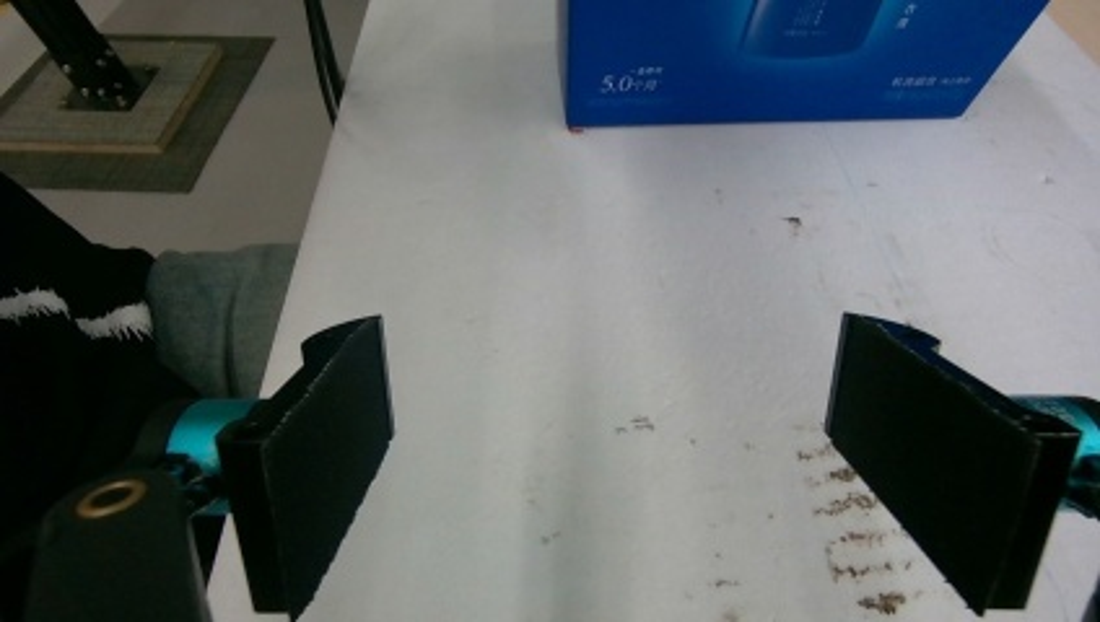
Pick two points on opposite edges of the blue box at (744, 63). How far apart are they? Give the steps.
Physical size ≈ 24.6 cm
Edge pixels: (561, 63), (1000, 63)
Apparent size = 1000 - 561 = 439 px
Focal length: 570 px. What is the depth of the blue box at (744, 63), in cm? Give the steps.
Distance from the camera = focal length * physical size / apparent size = 570 * 24.6 / 439 = 31.9 cm
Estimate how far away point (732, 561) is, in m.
0.20
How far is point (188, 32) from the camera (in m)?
1.60
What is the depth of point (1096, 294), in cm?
27.3
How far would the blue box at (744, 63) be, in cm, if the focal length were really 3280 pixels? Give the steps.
Distance from the camera = focal length * physical size / apparent size = 3280 * 24.6 / 439 = 183.8 cm
